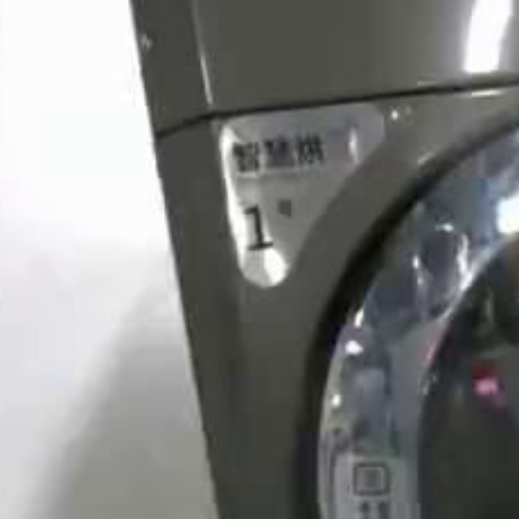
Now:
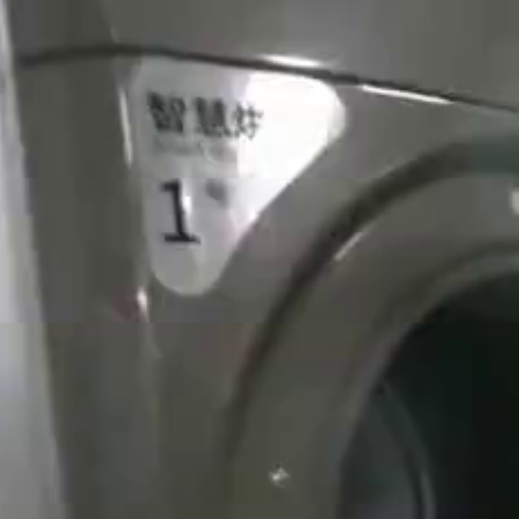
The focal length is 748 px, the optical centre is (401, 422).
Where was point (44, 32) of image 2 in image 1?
[168, 111]
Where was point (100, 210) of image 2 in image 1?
[209, 234]
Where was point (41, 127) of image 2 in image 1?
[172, 179]
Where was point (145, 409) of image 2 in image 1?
[245, 370]
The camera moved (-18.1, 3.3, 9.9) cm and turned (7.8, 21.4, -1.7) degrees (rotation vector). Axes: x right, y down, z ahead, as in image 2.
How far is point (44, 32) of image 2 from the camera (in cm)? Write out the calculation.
Same point in image 1: (168, 111)
Lens distortion: small
Corrected for the turn = (168, 111) rotated by (-7.8, -21.4, 1.7) degrees = (-163, 162)
Shift in x = -163 − 44 = -207 px
Pixels from centre = -163 − 401 = -564 px
Depth = (focal length × move right − pixels from centre × move ahead) ÷ shift = (748 × (-18.1) − (-564) × 9.9) ÷ (-207) = (-13538.8 − (-5583.6)) ÷ (-207) = -7955.2 ÷ (-207) = 38.4 cm
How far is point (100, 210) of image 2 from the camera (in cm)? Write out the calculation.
Same point in image 1: (209, 234)
Lens distortion: small
Corrected for the turn = (209, 234) rotated by (-7.8, -21.4, 1.7) degrees = (-122, 305)
Shift in x = -122 − 100 = -222 px
Pixels from centre = -122 − 401 = -523 px
Depth = (focal length × move right − pixels from centre × move ahead) ÷ shift = (748 × (-18.1) − (-523) × 9.9) ÷ (-222) = (-13538.8 − (-5177.7)) ÷ (-222) = -8361.1 ÷ (-222) = 37.7 cm
